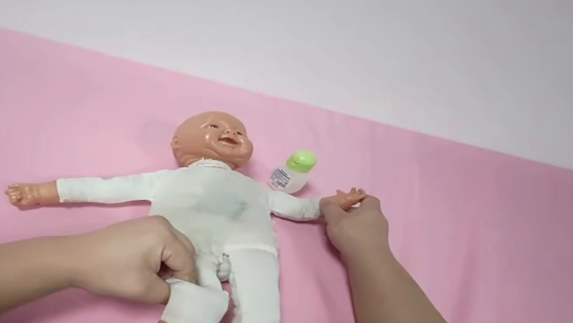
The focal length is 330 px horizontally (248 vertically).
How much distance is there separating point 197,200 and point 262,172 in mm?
228

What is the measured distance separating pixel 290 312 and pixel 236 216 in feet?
0.527

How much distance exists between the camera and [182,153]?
45.6 cm

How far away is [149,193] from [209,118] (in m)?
0.171

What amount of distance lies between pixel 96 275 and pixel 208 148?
0.257 m

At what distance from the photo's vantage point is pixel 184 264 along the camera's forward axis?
26.5 cm

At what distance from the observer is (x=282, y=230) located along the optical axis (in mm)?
479

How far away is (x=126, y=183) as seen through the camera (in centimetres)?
39.7

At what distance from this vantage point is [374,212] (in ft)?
1.560

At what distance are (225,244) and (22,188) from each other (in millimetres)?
262

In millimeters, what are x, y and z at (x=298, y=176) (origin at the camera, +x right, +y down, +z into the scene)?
(15, 35, 533)

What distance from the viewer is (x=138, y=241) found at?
242mm

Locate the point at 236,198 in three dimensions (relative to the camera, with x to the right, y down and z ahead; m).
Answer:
(-0.064, 0.062, 0.404)

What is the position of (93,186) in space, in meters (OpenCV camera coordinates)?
(-0.240, 0.039, 0.367)

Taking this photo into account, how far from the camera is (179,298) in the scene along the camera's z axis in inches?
9.72

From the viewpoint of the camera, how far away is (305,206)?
0.502 m

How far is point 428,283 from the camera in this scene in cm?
52.1
